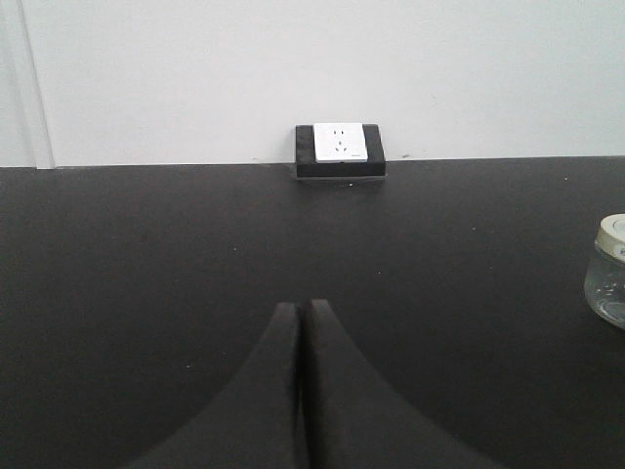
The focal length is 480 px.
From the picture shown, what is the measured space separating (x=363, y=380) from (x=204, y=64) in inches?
30.82

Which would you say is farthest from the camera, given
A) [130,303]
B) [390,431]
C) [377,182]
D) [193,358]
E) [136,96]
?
[136,96]

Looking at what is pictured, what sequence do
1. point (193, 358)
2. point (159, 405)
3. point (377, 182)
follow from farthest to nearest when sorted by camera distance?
point (377, 182)
point (193, 358)
point (159, 405)

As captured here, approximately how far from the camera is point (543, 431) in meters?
0.307

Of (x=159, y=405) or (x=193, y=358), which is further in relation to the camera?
(x=193, y=358)

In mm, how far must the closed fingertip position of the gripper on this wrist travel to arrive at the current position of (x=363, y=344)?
284

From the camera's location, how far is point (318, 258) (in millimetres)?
526

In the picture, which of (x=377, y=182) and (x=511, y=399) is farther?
(x=377, y=182)

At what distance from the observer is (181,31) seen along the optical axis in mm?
773

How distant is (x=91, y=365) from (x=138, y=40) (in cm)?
57.4

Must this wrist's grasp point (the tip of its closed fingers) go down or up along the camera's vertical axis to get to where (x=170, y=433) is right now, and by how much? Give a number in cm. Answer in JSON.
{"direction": "down", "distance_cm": 11.1}

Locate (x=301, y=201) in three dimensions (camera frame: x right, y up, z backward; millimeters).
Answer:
(1, 16, -685)

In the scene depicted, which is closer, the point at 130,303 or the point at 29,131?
the point at 130,303

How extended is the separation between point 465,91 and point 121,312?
667mm

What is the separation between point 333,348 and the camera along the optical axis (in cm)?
9.1

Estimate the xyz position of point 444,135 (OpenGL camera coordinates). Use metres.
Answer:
(0.258, 0.138, -0.861)

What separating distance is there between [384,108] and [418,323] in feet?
1.668

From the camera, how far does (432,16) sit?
30.68 inches

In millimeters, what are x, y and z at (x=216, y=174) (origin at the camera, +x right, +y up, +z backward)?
(-140, 64, -801)

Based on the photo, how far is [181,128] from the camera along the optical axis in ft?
2.738

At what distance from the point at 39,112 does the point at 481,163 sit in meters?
0.757

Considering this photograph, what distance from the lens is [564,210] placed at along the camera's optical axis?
64.7 centimetres

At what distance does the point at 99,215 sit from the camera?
0.643 m

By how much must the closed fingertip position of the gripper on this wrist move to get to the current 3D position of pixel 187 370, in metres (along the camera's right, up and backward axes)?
(-0.085, -0.089, -0.242)

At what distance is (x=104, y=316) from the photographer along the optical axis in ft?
1.405

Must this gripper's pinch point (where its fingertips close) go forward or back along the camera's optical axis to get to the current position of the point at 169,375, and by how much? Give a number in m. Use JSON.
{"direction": "forward", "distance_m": 0.238}

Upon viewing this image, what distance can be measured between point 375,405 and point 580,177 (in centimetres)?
82.8
